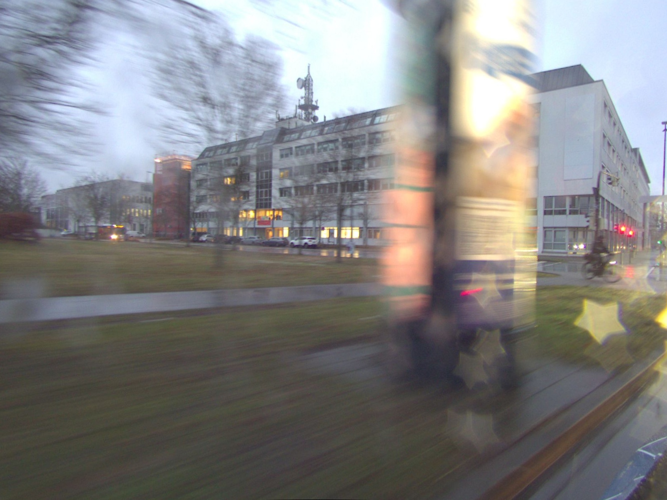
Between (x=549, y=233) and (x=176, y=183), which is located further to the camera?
(x=549, y=233)

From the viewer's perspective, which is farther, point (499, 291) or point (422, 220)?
point (499, 291)

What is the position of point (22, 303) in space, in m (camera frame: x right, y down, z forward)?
(-5.42, 0.90, 7.05)

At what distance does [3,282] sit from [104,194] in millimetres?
56916

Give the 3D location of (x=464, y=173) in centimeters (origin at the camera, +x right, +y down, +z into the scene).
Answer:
(121, -69, 389)

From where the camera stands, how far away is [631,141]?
69773 mm

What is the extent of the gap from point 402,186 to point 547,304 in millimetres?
5764

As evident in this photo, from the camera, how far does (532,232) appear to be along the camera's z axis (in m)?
54.9

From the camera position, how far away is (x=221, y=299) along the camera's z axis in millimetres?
8199

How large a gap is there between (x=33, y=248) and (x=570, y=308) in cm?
3072

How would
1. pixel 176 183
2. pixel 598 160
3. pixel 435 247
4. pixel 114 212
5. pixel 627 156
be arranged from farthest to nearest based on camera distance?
pixel 627 156, pixel 114 212, pixel 598 160, pixel 176 183, pixel 435 247

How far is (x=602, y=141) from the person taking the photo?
4577cm

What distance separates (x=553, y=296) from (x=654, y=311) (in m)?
1.84

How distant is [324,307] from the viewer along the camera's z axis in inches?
292

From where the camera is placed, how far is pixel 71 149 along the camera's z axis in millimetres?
12083

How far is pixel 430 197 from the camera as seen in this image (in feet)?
13.5

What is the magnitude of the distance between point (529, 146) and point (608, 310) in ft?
158

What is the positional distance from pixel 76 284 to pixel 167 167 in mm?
7263

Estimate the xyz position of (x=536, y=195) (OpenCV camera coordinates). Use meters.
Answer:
(24.19, -6.29, 50.11)

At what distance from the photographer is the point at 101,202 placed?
178 ft

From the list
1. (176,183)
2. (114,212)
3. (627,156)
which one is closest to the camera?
(176,183)

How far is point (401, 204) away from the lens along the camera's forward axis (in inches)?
173

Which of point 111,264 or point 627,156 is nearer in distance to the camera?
point 111,264
